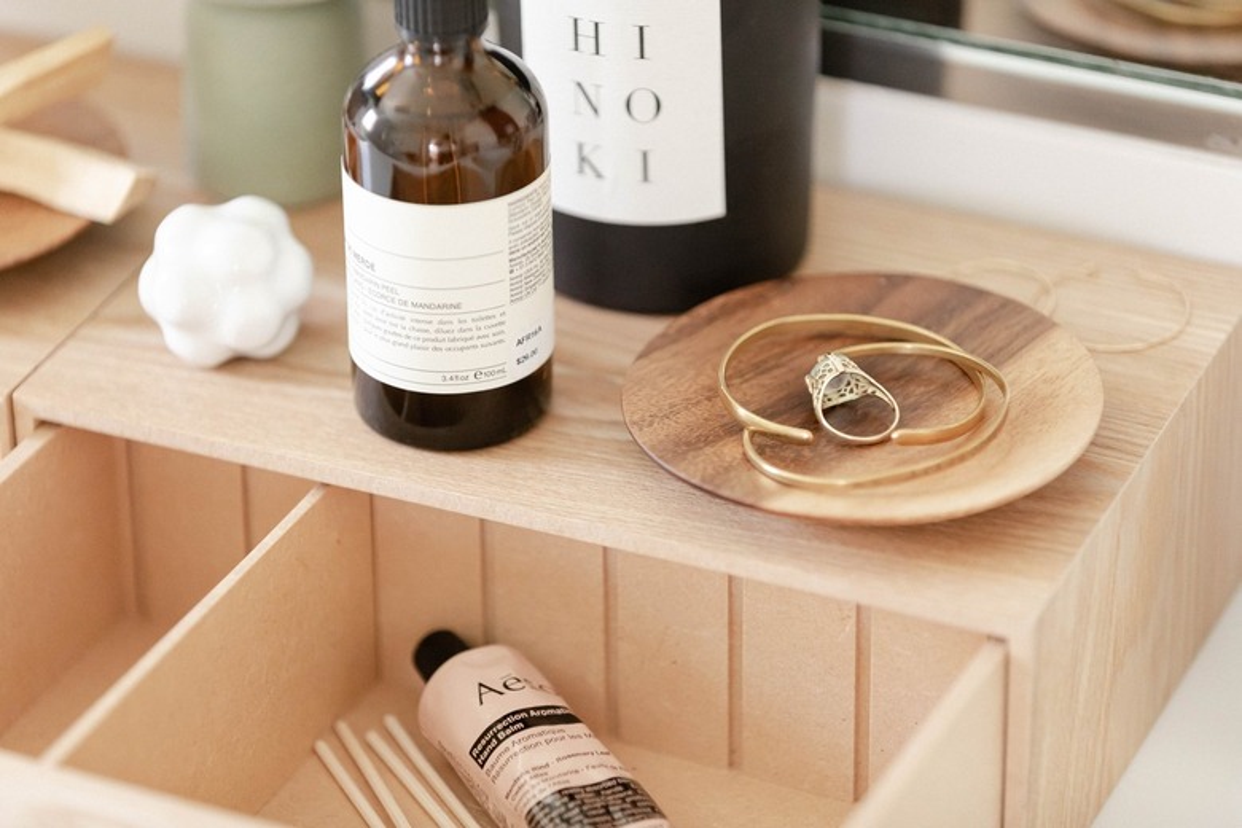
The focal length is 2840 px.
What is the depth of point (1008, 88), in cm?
74.2
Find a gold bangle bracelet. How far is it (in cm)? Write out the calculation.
Position in the image: (902, 470)
Endpoints: (765, 473), (1003, 378)
Size in the image = √((1003 − 765)² + (473 − 378)²) = 256 px
True size ≈ 5.6 cm
Distance from the camera = focal length × true size / size in the image = 2840 × 5.6 / 256 = 62.1 cm
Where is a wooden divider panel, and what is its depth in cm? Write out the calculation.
Position in the image: (249, 667)
Endpoints: (137, 782), (370, 521)
Size in the image = √((370 − 137)² + (782 − 521)²) = 350 px
True size ≈ 7.9 cm
Distance from the camera = focal length × true size / size in the image = 2840 × 7.9 / 350 = 64.1 cm
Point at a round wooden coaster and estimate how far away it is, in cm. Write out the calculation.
Position in the image: (917, 387)
Endpoints: (621, 397), (1099, 402)
Size in the image = √((1099 − 621)² + (402 − 397)²) = 478 px
True size ≈ 10.8 cm
Distance from the camera = focal length × true size / size in the image = 2840 × 10.8 / 478 = 64.2 cm
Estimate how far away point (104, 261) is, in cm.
73.3
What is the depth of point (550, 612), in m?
0.680
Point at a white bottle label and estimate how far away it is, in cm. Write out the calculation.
Position in the image: (449, 289)
Endpoints: (347, 287), (553, 290)
Size in the image = √((553 − 347)² + (290 − 287)²) = 206 px
True size ≈ 4.5 cm
Distance from the camera = focal length × true size / size in the image = 2840 × 4.5 / 206 = 62.0 cm
